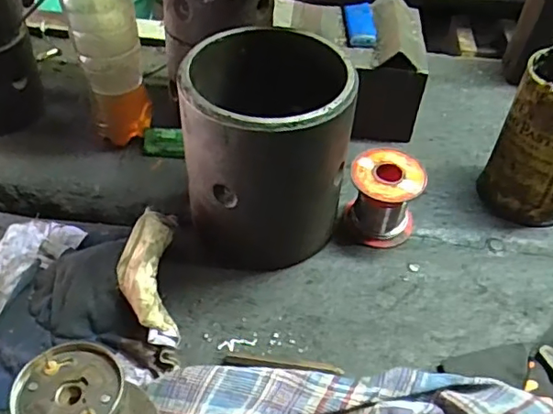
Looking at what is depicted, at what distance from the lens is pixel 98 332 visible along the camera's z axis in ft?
1.204

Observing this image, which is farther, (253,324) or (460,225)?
(460,225)

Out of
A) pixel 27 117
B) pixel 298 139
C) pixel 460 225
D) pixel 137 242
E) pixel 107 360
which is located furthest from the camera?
pixel 27 117

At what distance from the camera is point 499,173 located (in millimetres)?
449

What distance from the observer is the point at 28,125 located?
516 mm

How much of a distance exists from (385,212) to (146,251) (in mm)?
179

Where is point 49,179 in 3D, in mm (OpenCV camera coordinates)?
(-191, -23, 472)

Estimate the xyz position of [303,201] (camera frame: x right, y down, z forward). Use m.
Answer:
(0.017, -0.004, 0.373)

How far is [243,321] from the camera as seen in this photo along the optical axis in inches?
15.13

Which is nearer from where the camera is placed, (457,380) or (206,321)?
(457,380)

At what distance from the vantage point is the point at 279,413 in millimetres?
320

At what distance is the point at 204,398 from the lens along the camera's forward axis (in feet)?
1.094

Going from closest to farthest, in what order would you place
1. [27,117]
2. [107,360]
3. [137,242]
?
[107,360] < [137,242] < [27,117]

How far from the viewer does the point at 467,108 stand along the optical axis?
0.574 m

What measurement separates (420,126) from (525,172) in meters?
0.138

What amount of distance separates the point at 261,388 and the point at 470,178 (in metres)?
0.271

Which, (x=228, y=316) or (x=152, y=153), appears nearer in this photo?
(x=228, y=316)

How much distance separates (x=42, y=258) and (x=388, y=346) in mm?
243

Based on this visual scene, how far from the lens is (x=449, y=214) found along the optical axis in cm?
45.7

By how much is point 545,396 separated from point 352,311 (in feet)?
0.409

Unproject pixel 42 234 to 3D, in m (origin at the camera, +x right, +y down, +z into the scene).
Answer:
(-0.175, 0.020, 0.419)

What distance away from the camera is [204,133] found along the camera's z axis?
330 millimetres

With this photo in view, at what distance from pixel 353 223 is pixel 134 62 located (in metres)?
0.219
